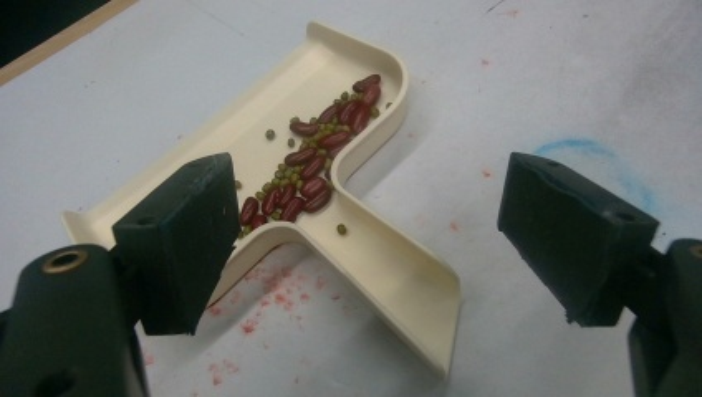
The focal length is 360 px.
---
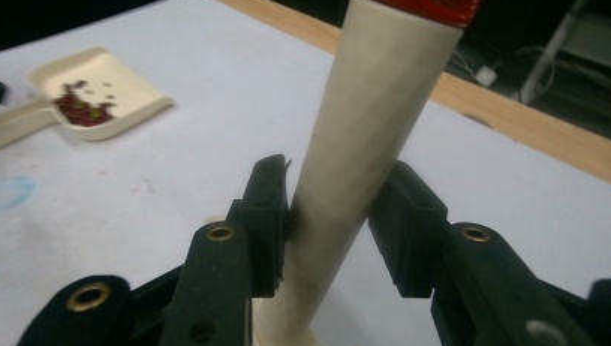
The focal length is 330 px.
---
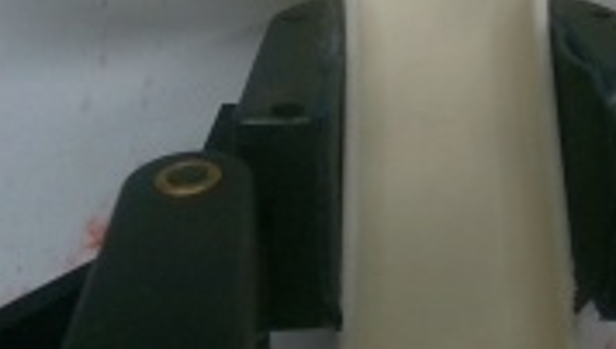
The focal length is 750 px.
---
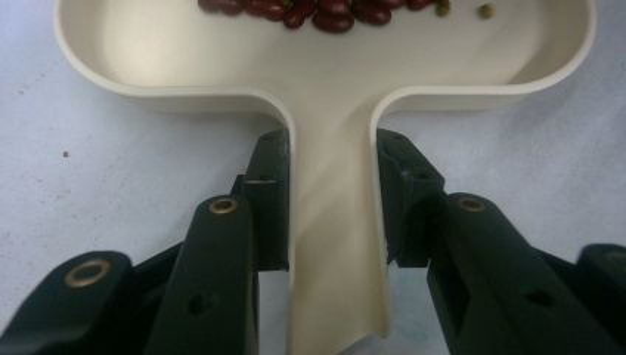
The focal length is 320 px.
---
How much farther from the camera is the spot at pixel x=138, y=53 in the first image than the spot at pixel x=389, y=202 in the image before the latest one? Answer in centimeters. 18.4 centimeters
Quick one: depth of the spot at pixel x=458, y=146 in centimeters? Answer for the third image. 9.8 centimeters
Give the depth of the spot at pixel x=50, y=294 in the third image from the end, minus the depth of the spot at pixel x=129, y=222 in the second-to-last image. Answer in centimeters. 16.1 centimeters
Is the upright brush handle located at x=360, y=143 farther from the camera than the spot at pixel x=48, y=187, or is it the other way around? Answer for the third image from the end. the spot at pixel x=48, y=187
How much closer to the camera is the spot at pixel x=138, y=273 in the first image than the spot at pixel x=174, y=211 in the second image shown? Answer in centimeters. 20.2 centimeters
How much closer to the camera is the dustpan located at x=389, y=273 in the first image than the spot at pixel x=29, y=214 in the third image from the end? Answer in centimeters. 13.0 centimeters
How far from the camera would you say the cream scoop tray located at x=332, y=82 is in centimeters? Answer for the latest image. 10.8 centimeters
